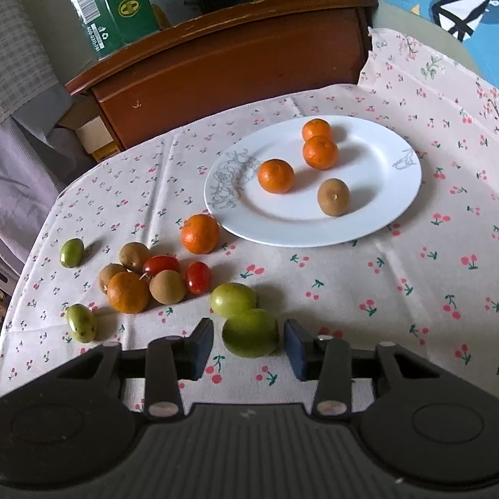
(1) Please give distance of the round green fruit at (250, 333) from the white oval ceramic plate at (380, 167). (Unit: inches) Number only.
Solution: 7.7
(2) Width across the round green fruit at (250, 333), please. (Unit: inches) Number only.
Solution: 1.1
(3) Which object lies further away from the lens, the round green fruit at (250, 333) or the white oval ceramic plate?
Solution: white oval ceramic plate
